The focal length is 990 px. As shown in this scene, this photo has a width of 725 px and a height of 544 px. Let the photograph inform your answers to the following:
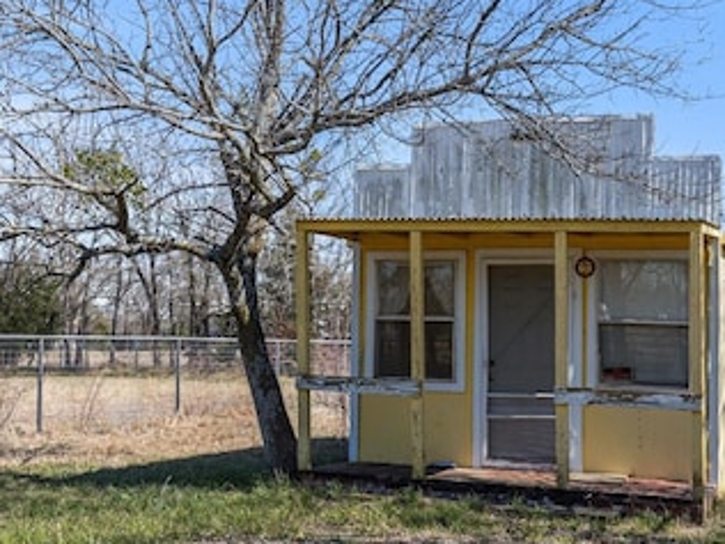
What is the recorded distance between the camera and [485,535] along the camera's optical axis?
648 centimetres

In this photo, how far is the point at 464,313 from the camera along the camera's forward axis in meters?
8.55

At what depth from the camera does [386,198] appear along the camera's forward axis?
10777 mm

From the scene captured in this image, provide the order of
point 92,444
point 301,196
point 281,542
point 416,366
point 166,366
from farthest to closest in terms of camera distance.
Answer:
point 166,366 > point 92,444 > point 301,196 > point 416,366 > point 281,542

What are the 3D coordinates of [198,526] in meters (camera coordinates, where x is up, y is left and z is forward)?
(-1.75, 1.11, 6.87)

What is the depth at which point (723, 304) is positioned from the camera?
7.91 meters

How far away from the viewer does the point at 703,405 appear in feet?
22.3

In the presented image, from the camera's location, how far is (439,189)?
10.9 metres

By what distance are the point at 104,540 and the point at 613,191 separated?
6187 mm

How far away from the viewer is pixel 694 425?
696 centimetres

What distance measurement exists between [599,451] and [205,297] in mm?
24830

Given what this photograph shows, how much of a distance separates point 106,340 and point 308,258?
6.11m

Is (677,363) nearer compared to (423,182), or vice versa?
(677,363)

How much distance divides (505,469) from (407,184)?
3695 mm

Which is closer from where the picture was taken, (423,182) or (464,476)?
(464,476)

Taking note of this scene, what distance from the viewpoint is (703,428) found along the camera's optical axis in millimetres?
6815

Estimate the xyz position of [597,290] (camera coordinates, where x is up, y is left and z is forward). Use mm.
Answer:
(-151, -1970, 8095)

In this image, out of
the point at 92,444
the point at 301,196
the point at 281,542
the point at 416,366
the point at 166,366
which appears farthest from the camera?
the point at 166,366

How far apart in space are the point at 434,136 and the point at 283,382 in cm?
709

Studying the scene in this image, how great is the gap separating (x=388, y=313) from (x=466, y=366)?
0.90 metres

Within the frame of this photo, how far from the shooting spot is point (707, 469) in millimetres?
7599

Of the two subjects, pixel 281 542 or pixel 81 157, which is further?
pixel 81 157

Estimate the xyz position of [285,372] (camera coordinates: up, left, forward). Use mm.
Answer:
(-1771, 1313, 17460)
